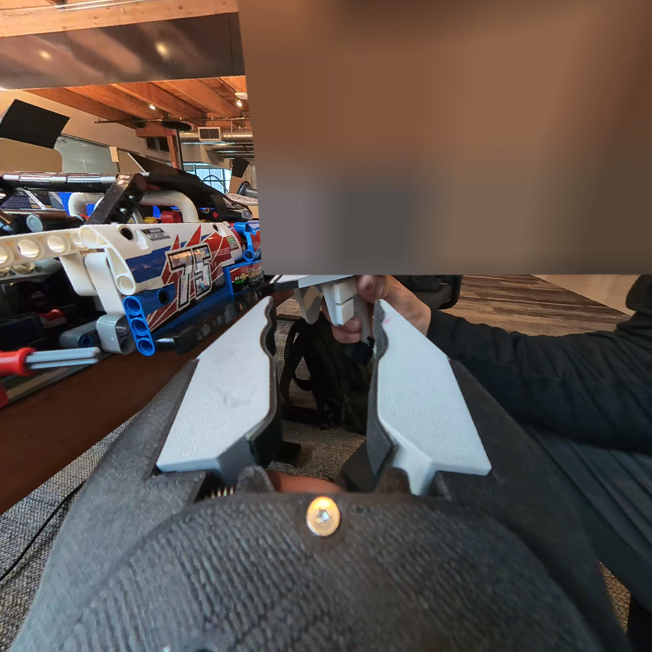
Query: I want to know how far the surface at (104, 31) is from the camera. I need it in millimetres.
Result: The surface at (104, 31) sits about 3668 mm away.
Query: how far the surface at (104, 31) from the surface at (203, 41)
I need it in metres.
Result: They're about 1.451 m apart.
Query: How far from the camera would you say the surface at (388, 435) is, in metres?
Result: 0.068 m, roughly.
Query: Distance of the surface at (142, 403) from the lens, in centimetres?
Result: It's roughly 12.7 cm from the lens.
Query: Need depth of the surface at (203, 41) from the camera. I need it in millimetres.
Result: Around 3502 mm.
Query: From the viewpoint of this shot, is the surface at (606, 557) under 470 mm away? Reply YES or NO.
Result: YES
